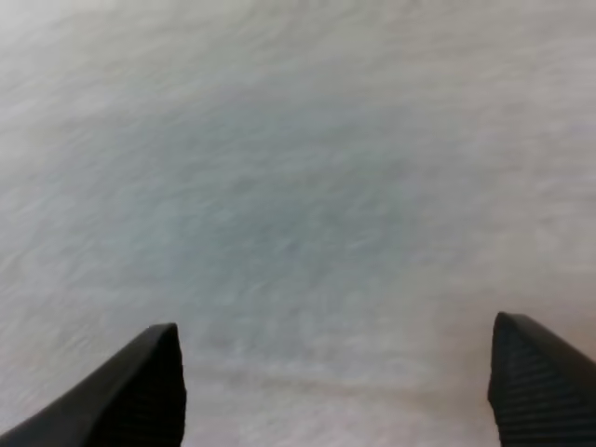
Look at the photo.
Compute the depth of the spot at pixel x=237, y=226 in camera coordinates.
a: 393 millimeters
b: 747 millimeters

a: 393 millimeters

please estimate depth for the spot at pixel x=342, y=81
a: 123 millimeters
b: 68 millimeters
c: 222 millimeters
d: 400 millimeters

d: 400 millimeters

Determine whether the spot at pixel x=573, y=161 is located at a distance greater than 560 millimeters from the camera.
a: No
b: Yes

a: No

